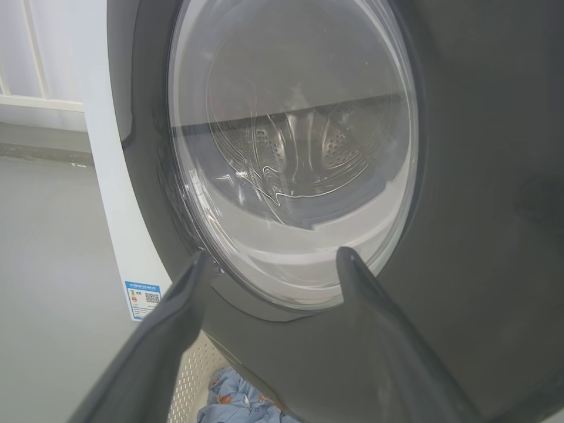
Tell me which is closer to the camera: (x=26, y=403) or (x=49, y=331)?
(x=26, y=403)

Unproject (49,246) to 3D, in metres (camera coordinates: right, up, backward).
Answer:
(-0.647, -0.097, -0.790)

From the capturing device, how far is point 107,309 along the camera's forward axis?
0.630 metres

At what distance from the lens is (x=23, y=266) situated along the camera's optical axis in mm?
711

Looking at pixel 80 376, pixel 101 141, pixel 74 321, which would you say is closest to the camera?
pixel 101 141

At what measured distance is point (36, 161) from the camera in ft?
4.043

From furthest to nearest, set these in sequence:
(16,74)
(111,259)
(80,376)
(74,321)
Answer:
(16,74) → (111,259) → (74,321) → (80,376)

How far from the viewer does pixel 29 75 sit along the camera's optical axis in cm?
111.0

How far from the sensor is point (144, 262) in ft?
1.656

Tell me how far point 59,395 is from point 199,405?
24.0cm

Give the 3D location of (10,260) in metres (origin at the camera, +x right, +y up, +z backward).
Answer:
(-0.702, -0.126, -0.723)

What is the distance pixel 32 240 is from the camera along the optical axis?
0.803 m

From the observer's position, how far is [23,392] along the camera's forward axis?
45.5 centimetres

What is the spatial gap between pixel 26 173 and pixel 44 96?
315 mm

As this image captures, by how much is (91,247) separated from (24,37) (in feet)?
2.849

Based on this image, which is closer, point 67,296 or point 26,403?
point 26,403

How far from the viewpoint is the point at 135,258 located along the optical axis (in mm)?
501

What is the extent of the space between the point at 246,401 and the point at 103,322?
1.226 ft

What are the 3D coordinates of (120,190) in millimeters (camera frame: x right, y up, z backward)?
(-245, 32, -440)

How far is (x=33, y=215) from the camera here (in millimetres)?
906

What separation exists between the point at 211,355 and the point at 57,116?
1.304 m

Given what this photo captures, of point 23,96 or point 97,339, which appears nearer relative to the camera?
point 97,339

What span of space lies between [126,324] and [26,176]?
0.942 metres
